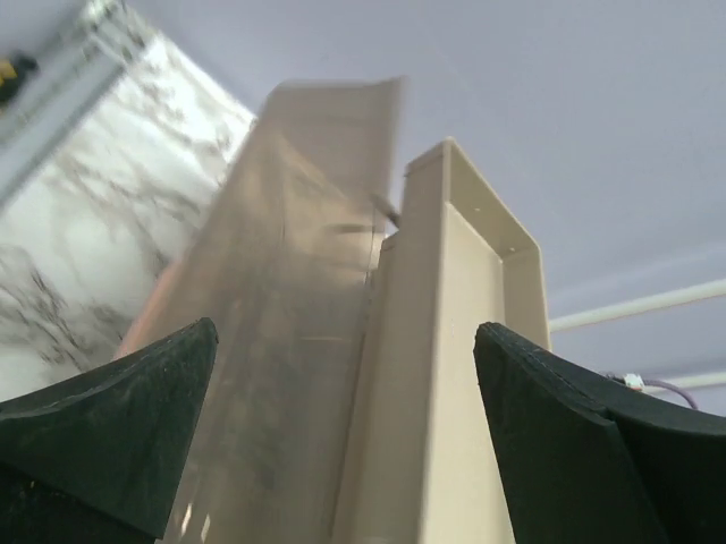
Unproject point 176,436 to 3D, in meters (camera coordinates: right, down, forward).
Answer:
(-0.051, 0.043, 0.119)

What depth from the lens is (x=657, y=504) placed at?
6.1 centimetres

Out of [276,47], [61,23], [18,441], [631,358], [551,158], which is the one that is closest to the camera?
[18,441]

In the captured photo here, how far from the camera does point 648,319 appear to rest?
2.692ft

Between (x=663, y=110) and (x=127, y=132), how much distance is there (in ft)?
1.935

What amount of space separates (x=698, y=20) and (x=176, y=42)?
562 mm

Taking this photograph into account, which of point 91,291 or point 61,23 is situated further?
point 61,23

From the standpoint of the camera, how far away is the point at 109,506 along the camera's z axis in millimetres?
87

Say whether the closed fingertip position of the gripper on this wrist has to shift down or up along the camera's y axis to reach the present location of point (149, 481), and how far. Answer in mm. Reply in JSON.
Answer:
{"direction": "down", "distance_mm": 29}

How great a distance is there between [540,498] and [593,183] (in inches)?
23.90

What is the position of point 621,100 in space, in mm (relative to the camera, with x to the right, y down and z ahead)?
(295, -205, 508)

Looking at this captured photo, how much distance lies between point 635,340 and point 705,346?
0.414 feet

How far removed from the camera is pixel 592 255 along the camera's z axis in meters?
0.723

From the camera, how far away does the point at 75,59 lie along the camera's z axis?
0.439 meters

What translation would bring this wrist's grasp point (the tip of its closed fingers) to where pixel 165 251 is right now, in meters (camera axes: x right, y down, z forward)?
(-0.189, -0.044, 0.280)

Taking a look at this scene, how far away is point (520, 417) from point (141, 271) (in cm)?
38.6

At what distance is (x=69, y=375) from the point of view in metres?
0.337

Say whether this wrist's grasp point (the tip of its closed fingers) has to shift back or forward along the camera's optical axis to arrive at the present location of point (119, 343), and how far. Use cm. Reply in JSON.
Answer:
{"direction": "forward", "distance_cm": 22.2}

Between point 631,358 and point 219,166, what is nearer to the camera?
point 219,166

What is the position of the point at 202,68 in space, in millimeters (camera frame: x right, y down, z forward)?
(-202, -258, 544)

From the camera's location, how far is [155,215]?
43.4cm

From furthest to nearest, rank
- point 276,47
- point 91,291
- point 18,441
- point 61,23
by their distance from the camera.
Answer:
1. point 276,47
2. point 61,23
3. point 91,291
4. point 18,441

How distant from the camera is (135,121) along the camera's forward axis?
44.8 centimetres

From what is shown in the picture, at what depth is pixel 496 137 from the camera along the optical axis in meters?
0.572

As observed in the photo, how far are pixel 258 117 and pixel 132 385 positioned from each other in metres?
0.513

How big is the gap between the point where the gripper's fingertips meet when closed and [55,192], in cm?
35.0

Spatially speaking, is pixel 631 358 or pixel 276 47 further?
pixel 631 358
